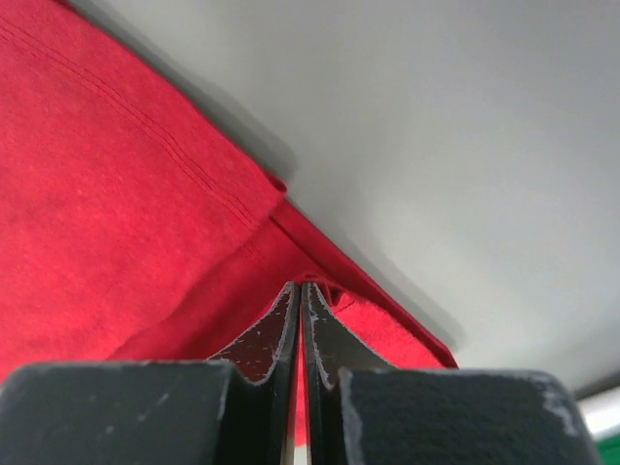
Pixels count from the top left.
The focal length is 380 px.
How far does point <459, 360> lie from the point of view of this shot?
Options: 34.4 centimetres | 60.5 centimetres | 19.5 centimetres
19.5 centimetres
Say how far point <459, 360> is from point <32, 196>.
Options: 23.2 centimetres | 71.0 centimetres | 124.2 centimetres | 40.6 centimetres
23.2 centimetres
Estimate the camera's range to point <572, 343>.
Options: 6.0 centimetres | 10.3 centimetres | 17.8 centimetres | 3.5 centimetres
17.8 centimetres
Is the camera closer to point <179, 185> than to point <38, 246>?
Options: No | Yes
Yes
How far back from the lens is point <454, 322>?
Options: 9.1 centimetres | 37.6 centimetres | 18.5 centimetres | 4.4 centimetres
18.5 centimetres
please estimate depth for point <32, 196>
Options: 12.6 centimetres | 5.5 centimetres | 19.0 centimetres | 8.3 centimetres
19.0 centimetres
